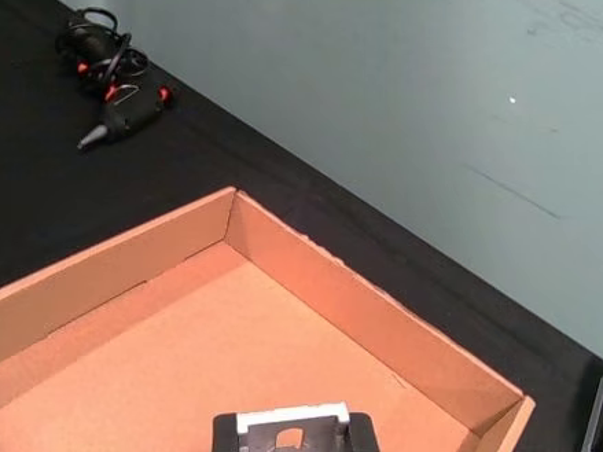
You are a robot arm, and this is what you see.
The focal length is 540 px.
Operator: Depth estimate for pixel (77, 55), please.
Robot: 445 millimeters
Operator: Depth estimate for pixel (442, 401), please.
Robot: 295 millimeters
Operator: Depth estimate for pixel (39, 261), please.
Robot: 291 millimeters
Operator: Depth estimate for pixel (246, 389), please.
Robot: 267 millimeters
Operator: Depth estimate for pixel (344, 437), please.
Robot: 153 millimeters
Operator: Depth estimate for pixel (392, 346), please.
Robot: 301 millimeters
Operator: How far away from the viewer does pixel (254, 340) sit?
Robot: 293 millimeters
